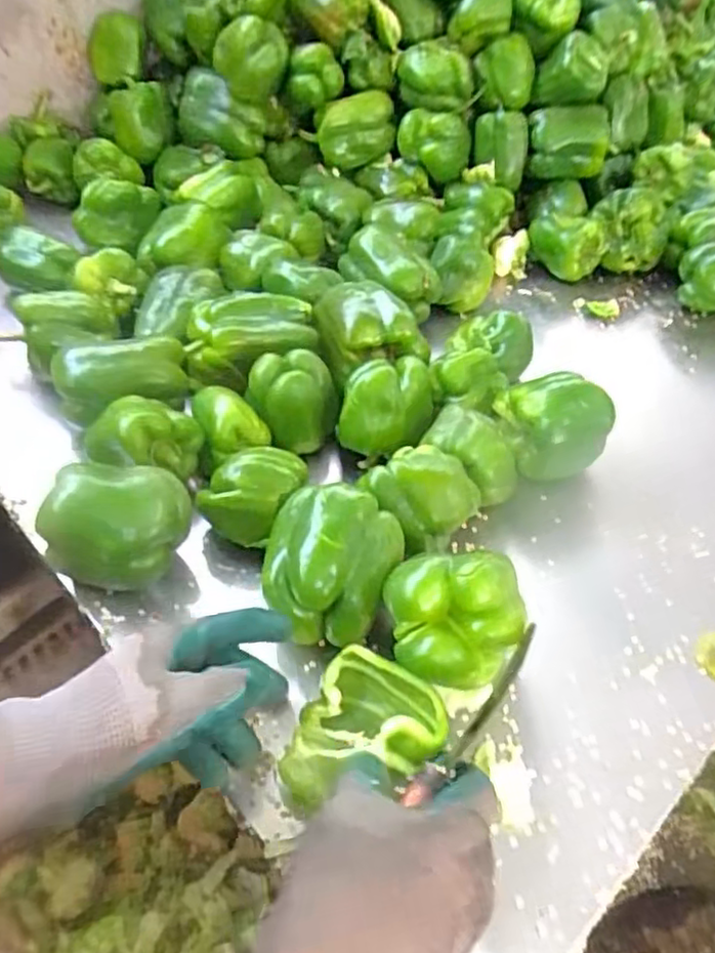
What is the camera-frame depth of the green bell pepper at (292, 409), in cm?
62.9
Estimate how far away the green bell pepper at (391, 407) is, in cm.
62.4
